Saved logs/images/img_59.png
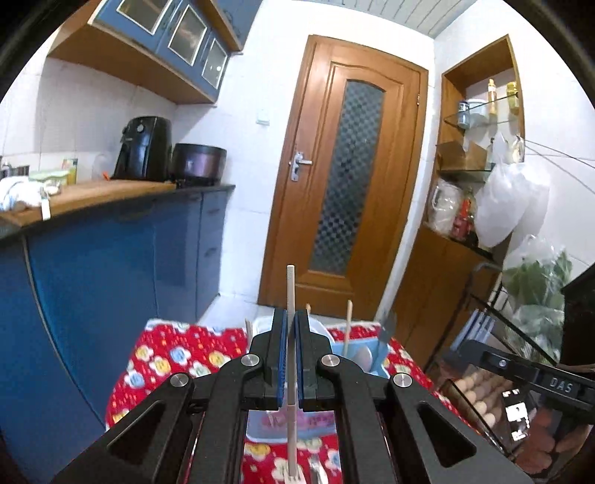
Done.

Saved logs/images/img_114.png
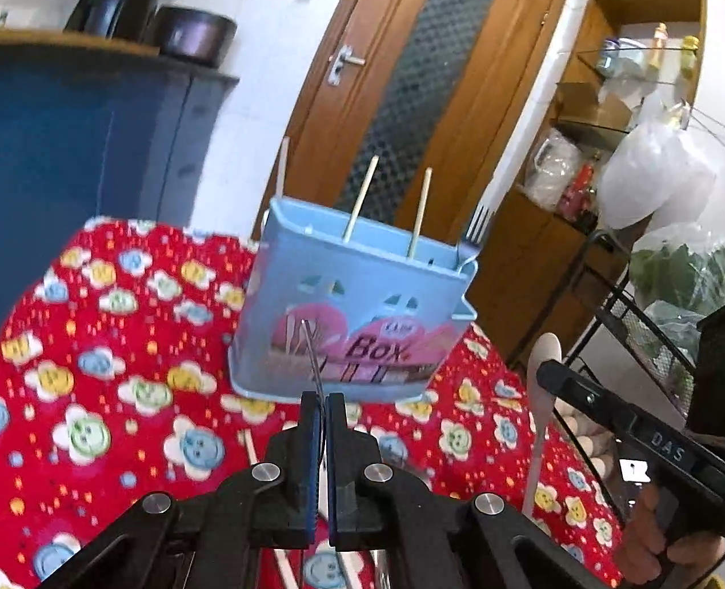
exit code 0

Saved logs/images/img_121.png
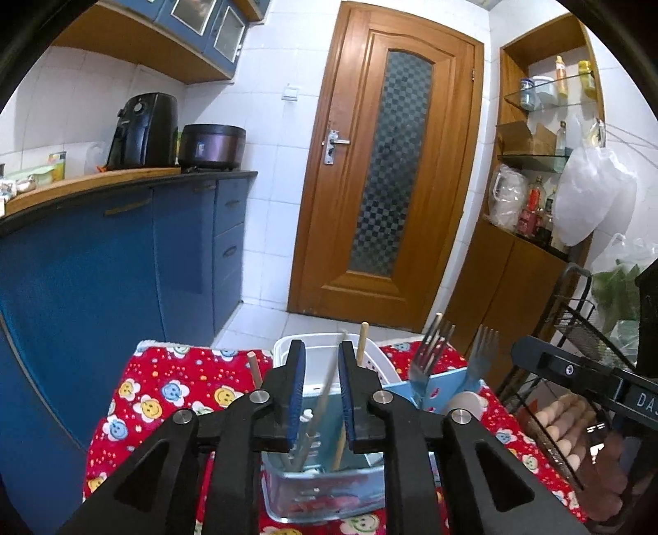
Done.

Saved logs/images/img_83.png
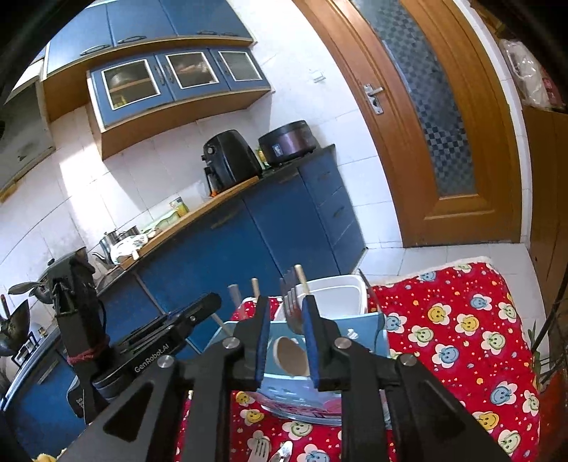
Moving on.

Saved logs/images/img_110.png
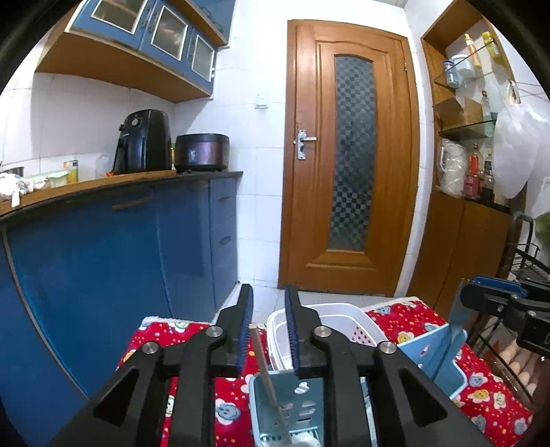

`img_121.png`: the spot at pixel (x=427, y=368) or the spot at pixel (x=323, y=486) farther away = spot at pixel (x=427, y=368)
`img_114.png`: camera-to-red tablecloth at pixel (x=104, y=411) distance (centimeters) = 17.0
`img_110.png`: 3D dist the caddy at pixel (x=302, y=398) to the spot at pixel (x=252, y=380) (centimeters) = 5.3
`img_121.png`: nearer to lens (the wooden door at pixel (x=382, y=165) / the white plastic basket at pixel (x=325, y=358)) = white plastic basket
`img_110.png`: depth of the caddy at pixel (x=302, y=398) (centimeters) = 12.4
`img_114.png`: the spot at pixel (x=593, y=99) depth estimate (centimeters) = 90.1
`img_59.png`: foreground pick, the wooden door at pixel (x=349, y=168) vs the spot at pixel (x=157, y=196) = spot at pixel (x=157, y=196)
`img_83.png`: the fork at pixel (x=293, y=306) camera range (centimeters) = 17.3
